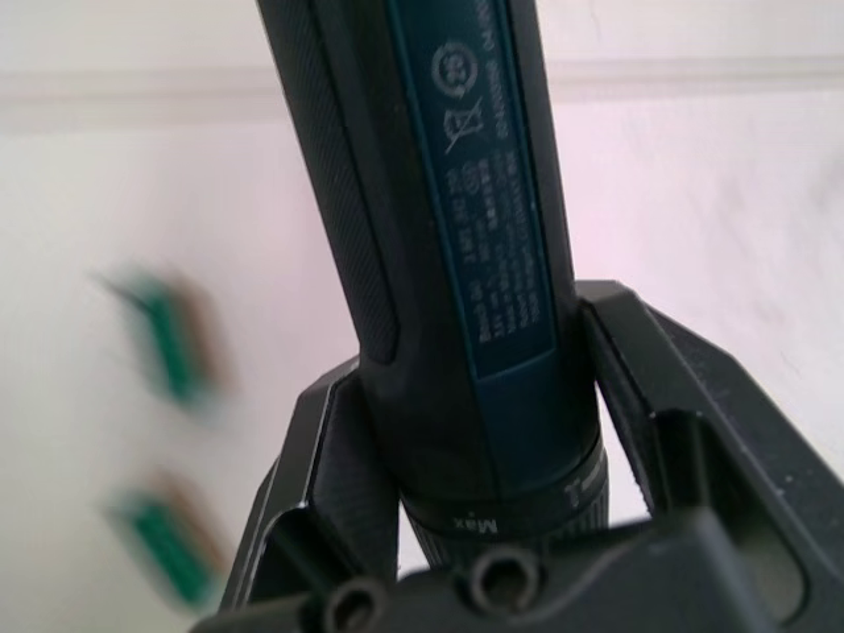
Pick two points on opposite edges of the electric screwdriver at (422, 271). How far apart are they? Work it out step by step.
Real size ≈ 3.0 cm
Opposite edges: (342, 284), (567, 248)
Apparent size = √((567 - 342)² + (284 - 248)²) = 228 px
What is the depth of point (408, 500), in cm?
8.1
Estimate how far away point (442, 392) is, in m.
0.069
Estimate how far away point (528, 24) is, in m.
0.059
